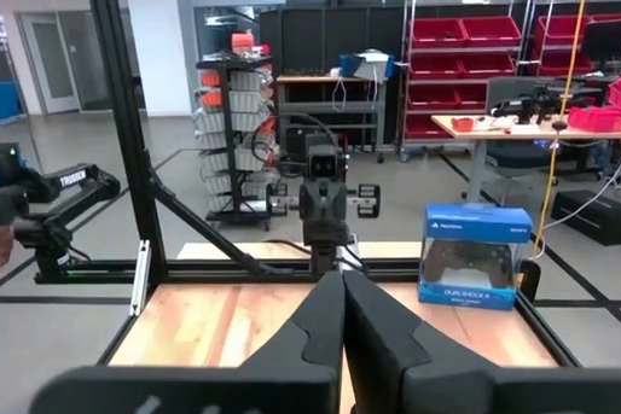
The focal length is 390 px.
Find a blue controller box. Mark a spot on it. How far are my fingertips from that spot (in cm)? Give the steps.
Where the fingertips would meet: pixel (338, 286), depth ≈ 10.9 cm
Blue controller box: pixel (475, 234), depth ≈ 66.5 cm
Ahead = object depth − fingertip depth = 66.5 − 10.9 = 55.6 cm
Right of the fingertips ≈ 28.7 cm
Down from the fingertips ≈ 0.7 cm
Straight-line distance = √(ahead² + right² + down²) = √(55.6² + 28.7² + 0.7²) = 62.6 cm
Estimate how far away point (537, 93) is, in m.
2.36
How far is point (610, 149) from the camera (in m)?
3.30
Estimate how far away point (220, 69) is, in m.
2.35
